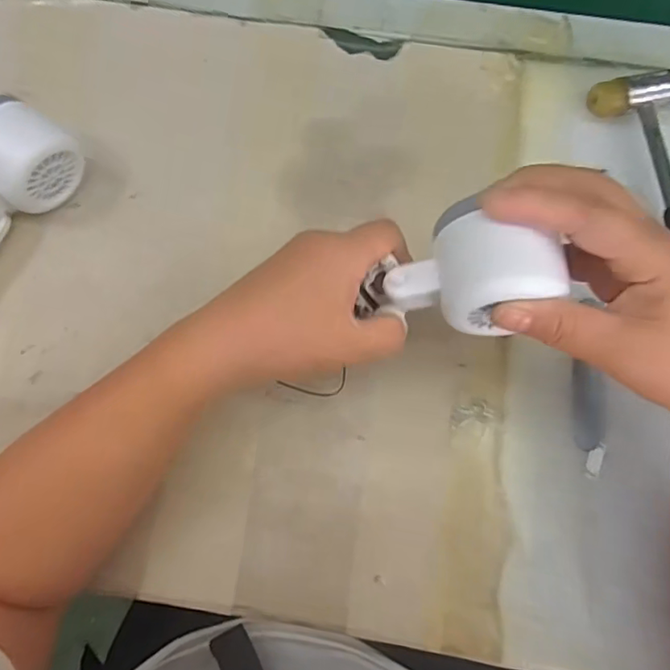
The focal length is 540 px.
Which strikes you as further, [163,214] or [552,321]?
[163,214]

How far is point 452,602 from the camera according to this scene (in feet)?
1.065

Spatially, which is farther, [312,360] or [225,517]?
[225,517]

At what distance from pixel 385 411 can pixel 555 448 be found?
10.6 centimetres

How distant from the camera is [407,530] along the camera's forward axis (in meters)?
0.332

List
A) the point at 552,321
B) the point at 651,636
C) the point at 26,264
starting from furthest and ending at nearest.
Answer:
the point at 26,264 → the point at 651,636 → the point at 552,321

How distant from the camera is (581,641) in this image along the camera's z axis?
31.9 centimetres

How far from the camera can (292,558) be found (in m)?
0.325

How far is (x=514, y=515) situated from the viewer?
32.9 centimetres

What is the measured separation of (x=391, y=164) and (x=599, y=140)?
14.3cm

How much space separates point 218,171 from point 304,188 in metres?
0.064

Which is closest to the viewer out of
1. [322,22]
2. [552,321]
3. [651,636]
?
[552,321]

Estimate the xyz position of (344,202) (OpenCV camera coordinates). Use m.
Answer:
(0.006, -0.091, 0.374)

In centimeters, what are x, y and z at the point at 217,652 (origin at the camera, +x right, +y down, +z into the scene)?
(-7.8, 21.0, 36.0)

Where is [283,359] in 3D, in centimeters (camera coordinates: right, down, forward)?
(-2.4, 1.2, 25.7)

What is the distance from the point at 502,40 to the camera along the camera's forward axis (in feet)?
1.313

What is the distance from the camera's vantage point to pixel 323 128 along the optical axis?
0.383 meters

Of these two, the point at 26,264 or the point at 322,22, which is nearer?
the point at 26,264

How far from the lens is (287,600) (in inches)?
12.60

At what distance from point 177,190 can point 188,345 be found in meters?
0.169

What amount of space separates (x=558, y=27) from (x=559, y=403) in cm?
27.3

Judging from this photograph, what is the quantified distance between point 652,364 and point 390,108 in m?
0.252

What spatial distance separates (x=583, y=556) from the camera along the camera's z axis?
33.0cm
